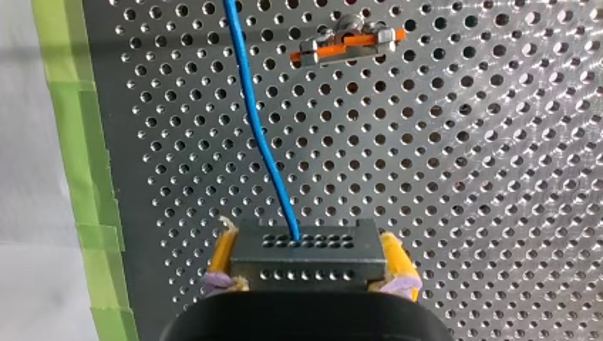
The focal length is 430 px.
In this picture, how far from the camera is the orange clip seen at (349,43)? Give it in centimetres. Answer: about 15.1cm
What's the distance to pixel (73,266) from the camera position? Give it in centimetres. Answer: about 40.9cm
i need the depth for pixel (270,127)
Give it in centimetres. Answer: about 33.3cm
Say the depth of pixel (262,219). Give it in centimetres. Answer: about 36.6cm
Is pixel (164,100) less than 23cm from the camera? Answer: no
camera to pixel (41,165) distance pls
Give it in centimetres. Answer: about 37.4cm
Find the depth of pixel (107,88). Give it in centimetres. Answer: about 33.8cm
